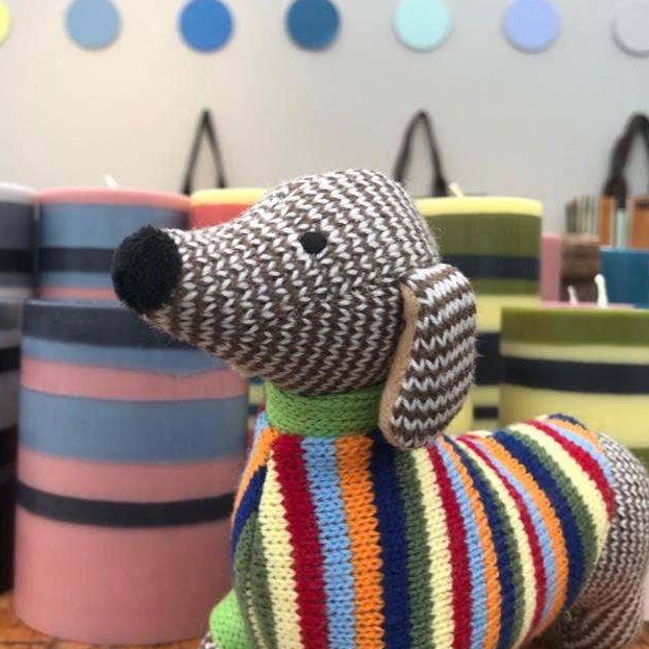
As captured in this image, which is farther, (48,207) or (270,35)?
(270,35)

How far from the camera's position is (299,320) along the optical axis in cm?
27

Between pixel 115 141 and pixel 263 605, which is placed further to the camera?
pixel 115 141

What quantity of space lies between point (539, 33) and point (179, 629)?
1025 millimetres

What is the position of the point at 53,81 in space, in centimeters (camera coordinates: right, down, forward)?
(-37, -34, 118)

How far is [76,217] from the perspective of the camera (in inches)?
21.0

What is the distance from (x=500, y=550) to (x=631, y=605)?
0.13 metres

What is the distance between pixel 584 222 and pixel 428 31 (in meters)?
0.35

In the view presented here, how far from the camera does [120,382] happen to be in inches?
16.2

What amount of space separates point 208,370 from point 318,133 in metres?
0.83

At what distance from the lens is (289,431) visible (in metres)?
0.30

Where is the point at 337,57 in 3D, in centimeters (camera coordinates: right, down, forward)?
(2, -37, 119)

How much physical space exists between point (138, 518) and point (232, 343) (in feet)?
0.60

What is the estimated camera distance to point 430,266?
0.29m

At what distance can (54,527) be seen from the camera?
0.43 m

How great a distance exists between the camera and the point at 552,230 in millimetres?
1231

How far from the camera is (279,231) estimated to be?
28 centimetres

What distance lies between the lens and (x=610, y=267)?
0.86 m

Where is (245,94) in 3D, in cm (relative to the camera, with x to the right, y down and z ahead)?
(-11, -32, 119)

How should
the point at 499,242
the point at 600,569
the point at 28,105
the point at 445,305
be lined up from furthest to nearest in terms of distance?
the point at 28,105 → the point at 499,242 → the point at 600,569 → the point at 445,305

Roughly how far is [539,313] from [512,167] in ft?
2.62

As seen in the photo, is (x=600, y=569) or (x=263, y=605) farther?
(x=600, y=569)

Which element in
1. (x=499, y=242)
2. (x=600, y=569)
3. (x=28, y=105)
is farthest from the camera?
(x=28, y=105)
